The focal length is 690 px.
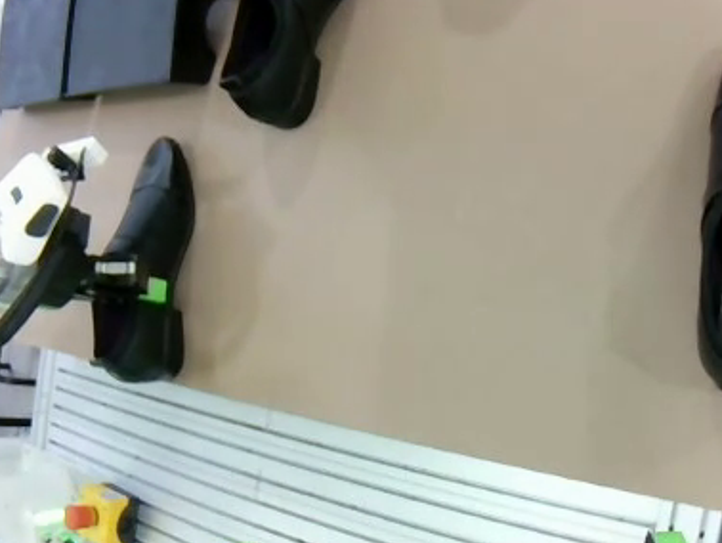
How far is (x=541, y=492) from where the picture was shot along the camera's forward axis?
64.9 centimetres

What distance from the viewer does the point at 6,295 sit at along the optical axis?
1.711ft

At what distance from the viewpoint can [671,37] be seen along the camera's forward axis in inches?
20.54

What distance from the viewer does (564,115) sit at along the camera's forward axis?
1.841 ft

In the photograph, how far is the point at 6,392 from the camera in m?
2.50

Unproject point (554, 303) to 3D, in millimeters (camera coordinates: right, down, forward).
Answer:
(154, 24, 540)

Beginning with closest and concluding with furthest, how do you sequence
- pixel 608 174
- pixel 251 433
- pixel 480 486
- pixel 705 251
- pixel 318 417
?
pixel 705 251, pixel 608 174, pixel 318 417, pixel 480 486, pixel 251 433

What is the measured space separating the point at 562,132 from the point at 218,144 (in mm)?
387

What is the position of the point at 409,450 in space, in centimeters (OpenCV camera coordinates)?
(5.1, 19.2, 73.3)

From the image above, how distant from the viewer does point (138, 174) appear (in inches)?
30.94

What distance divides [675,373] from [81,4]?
0.83 meters

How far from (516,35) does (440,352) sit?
0.962 ft

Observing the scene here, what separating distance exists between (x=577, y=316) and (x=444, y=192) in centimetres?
16.4

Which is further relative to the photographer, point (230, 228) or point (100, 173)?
point (100, 173)

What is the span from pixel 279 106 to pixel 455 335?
28.3cm

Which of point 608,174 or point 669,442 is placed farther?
point 608,174

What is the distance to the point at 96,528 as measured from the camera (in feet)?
2.93

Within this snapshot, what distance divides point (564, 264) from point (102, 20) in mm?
642

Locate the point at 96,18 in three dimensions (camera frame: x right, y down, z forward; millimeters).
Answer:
(-343, -328, 813)

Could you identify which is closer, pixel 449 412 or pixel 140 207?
pixel 449 412

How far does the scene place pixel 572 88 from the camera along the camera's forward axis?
56.1 cm

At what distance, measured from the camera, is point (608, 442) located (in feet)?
1.63

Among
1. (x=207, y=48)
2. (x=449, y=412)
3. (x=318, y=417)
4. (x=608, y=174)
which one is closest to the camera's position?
(x=608, y=174)
